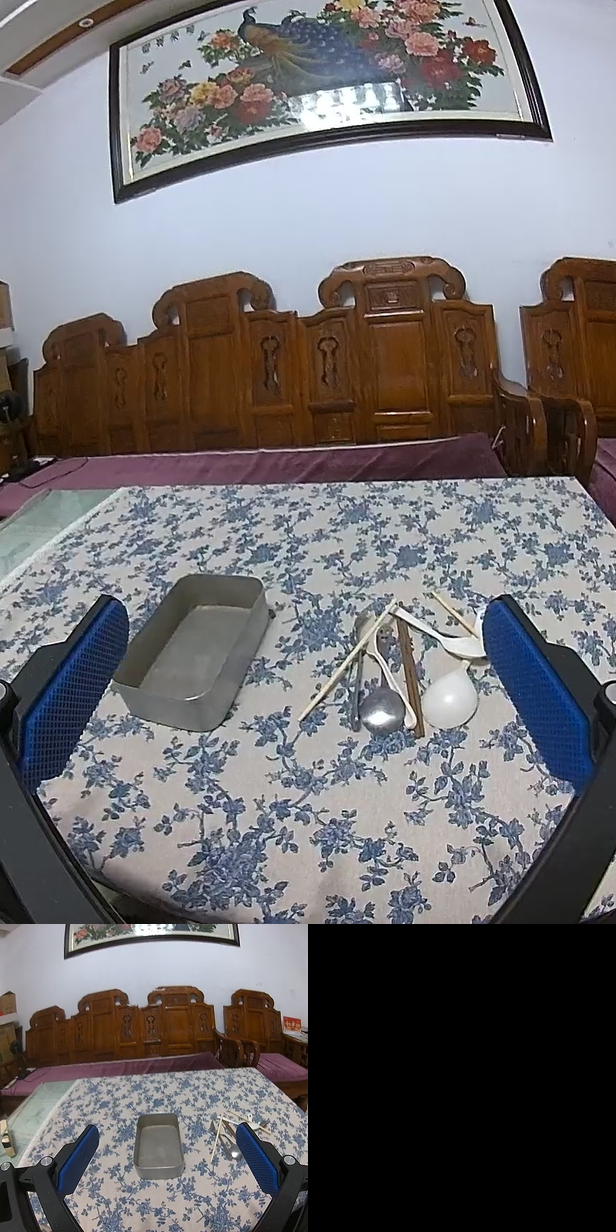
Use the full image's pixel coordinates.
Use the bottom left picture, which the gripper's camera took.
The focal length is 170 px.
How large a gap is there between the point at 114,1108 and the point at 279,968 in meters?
2.10

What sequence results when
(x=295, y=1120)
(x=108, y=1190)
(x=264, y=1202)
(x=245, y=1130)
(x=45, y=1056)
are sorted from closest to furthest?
1. (x=245, y=1130)
2. (x=264, y=1202)
3. (x=108, y=1190)
4. (x=295, y=1120)
5. (x=45, y=1056)

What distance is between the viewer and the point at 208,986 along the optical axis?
1.37m

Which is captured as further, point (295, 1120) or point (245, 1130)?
point (295, 1120)

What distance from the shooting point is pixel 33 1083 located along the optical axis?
1220 millimetres

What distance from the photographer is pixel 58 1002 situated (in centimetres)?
146.4

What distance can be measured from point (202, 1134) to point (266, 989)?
171.4 centimetres

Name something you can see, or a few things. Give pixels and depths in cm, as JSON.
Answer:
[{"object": "empty grey metal tin", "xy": [158, 1144], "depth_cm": 47.1}, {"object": "carved wooden sofa", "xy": [123, 1044], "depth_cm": 152.1}, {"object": "blue-flowered cloth", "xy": [140, 1206], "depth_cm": 29.7}]

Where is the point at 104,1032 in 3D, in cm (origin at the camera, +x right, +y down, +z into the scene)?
(-47.4, -42.7, 151.2)

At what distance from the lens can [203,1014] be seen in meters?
1.43

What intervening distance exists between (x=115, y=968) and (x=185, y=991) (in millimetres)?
704

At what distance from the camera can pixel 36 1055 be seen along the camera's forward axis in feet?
5.18

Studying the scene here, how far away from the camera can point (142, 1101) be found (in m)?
0.69

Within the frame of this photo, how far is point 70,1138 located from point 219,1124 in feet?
1.65

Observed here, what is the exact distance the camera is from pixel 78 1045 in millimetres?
1544

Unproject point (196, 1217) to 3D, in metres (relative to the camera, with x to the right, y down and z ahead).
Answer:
(0.081, 0.294, 0.258)

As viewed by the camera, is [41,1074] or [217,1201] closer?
[217,1201]

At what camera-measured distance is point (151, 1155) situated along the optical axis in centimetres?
43.4
